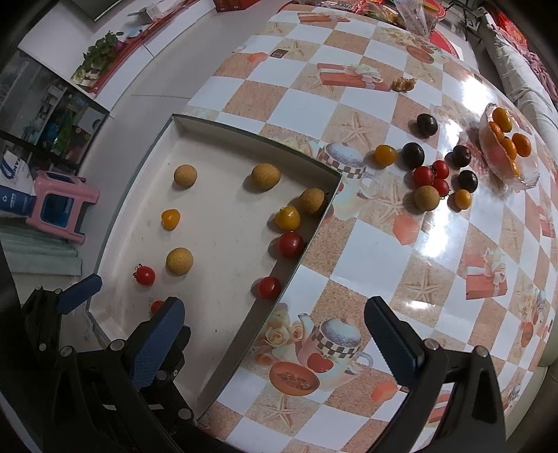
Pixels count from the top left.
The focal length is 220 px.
Prompt: What's the depth to pixel (x=190, y=289) in m?
Response: Approx. 0.208 m.

Prompt: Order pixel (x=263, y=101) and pixel (x=255, y=337) by distance to the camera: which is closest?
Response: Pixel (x=255, y=337).

Prompt: Guess how far pixel (x=243, y=262) is from the lens. Measure in m.
Response: Approx. 0.203 m.

Prompt: Determine whether pixel (x=313, y=152) is positioned farther from the camera than pixel (x=370, y=352). (Y/N)
Response: Y.

